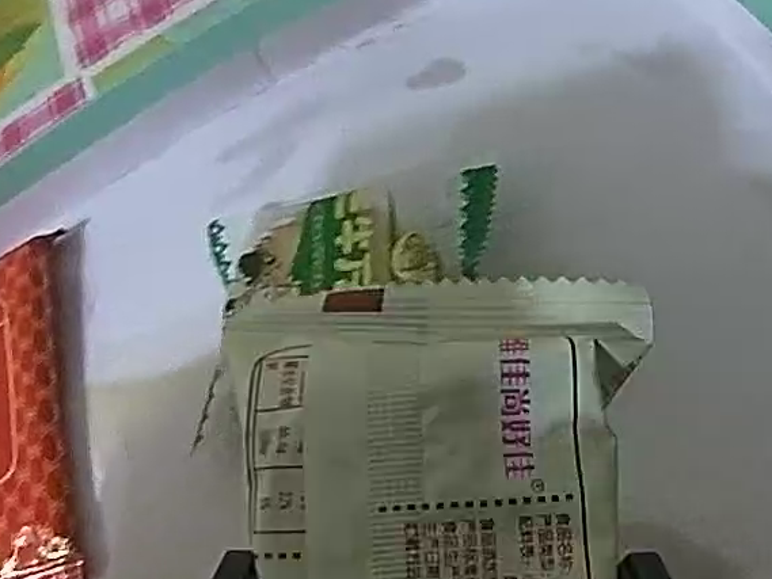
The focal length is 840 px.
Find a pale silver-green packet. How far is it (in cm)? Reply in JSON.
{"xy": [442, 549], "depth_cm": 11.1}
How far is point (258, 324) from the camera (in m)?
0.12
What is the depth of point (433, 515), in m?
0.11
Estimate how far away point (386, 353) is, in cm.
12.0
